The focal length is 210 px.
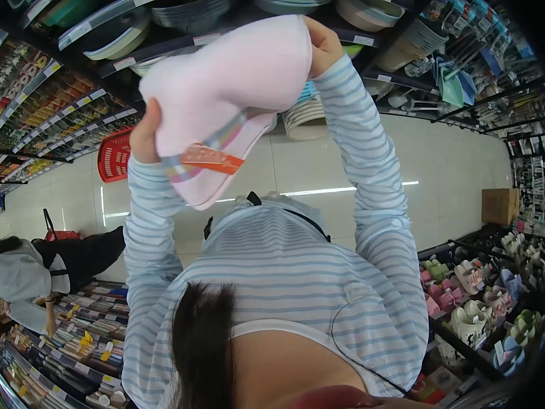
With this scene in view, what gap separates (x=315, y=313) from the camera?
18.7 centimetres

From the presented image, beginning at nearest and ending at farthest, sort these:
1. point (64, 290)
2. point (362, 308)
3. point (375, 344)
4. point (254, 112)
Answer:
point (375, 344) → point (362, 308) → point (254, 112) → point (64, 290)

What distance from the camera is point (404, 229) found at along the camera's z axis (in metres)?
0.271

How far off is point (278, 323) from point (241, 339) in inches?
1.52

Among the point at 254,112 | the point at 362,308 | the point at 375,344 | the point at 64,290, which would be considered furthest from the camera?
the point at 64,290

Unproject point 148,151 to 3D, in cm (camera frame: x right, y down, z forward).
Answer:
(-12.8, -5.6, 18.7)

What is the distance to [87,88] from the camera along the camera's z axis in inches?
21.13

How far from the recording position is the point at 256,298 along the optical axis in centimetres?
20.2

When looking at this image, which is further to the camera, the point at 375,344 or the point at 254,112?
the point at 254,112

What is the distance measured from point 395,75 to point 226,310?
1293 millimetres

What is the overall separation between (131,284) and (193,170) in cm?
22.8

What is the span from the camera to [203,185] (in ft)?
0.764

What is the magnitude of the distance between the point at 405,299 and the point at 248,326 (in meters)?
0.176

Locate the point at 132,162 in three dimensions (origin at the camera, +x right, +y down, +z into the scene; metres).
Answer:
(-0.164, -0.051, 0.206)

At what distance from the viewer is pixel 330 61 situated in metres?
0.189

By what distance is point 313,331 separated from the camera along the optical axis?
0.554 feet

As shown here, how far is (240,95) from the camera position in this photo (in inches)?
6.17

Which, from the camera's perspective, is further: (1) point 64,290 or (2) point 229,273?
(1) point 64,290

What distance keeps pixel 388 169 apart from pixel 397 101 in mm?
1402

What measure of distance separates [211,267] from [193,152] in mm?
143

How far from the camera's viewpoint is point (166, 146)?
18.3 centimetres

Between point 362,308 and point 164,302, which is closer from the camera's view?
point 362,308

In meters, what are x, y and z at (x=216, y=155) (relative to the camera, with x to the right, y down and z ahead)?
(-0.059, -0.052, 0.215)
